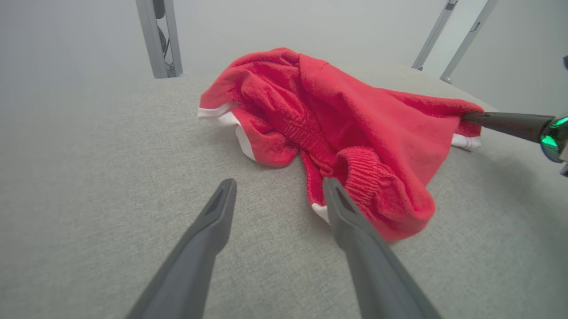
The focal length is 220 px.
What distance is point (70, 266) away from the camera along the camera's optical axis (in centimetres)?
11.8

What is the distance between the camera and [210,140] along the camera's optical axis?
209 millimetres

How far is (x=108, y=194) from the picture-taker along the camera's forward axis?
151mm

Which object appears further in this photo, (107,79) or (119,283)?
(107,79)

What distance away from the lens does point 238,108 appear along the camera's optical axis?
169mm

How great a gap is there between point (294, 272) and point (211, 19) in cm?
60.7

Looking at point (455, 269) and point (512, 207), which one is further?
point (512, 207)

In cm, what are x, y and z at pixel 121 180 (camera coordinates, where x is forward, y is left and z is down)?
(16.2, 12.4, 0.9)

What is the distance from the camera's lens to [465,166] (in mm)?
246

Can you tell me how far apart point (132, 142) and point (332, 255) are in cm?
19.4

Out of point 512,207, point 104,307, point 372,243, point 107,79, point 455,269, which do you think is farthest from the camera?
point 107,79

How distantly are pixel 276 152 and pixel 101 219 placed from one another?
0.430 ft

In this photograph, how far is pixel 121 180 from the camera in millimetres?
161

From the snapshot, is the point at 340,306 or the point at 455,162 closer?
the point at 340,306

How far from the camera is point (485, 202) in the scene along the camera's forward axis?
21.3 centimetres

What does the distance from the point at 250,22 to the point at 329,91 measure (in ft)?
1.772

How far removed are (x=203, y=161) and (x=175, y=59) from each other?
496 mm

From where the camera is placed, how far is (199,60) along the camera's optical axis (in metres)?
0.575

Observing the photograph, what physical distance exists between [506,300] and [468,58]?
1085 mm

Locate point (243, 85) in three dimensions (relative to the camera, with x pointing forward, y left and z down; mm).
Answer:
(159, 30, -61)

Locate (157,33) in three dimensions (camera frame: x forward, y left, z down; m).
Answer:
(0.489, 0.295, -0.313)

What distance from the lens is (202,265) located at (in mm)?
68

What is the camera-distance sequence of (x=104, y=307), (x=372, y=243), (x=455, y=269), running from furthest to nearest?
(x=455, y=269), (x=104, y=307), (x=372, y=243)
